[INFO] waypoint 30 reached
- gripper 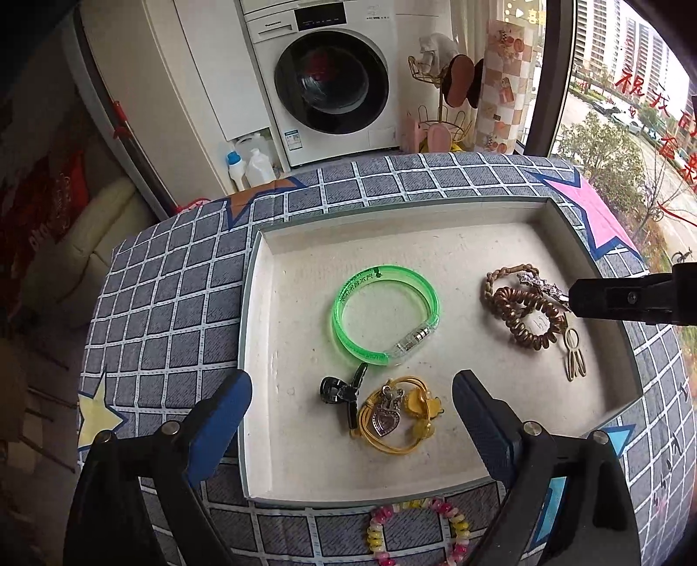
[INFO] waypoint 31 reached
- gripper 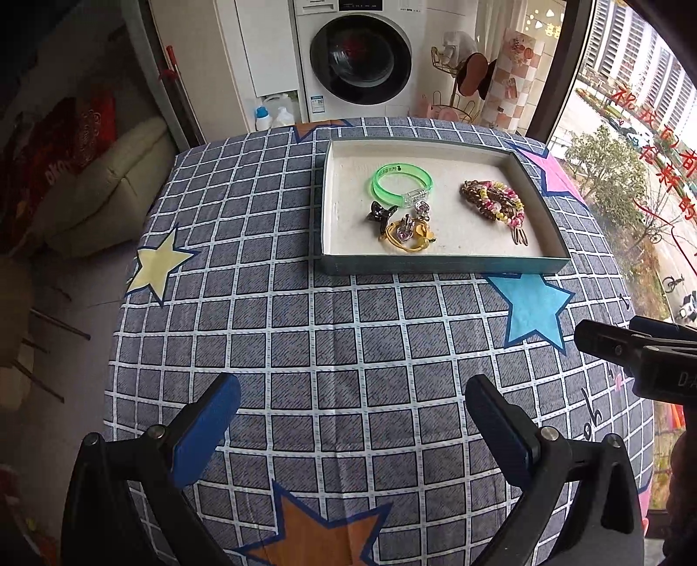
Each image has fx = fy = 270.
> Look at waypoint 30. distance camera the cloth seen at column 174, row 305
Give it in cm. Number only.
23.8
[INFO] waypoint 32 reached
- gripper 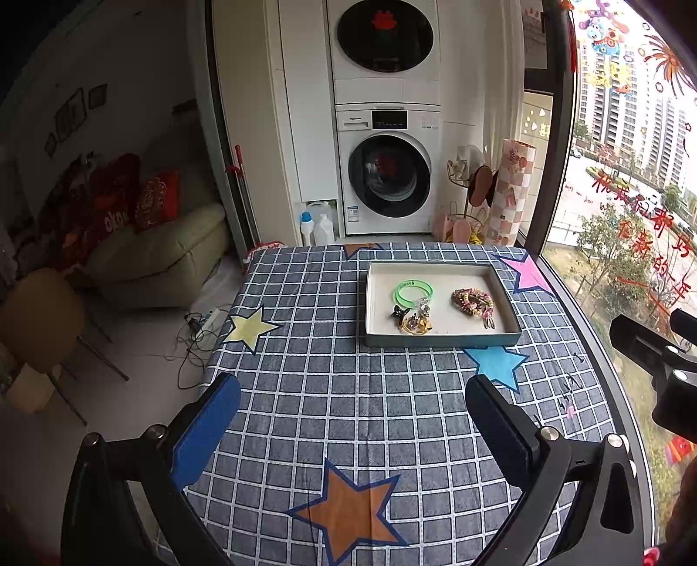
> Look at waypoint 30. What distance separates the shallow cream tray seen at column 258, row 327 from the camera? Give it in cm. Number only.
19.4
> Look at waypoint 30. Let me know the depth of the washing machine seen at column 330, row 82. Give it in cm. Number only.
82.7
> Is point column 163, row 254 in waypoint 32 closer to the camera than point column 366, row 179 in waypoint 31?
No
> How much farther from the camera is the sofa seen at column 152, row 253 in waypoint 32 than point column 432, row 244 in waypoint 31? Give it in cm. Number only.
72.4
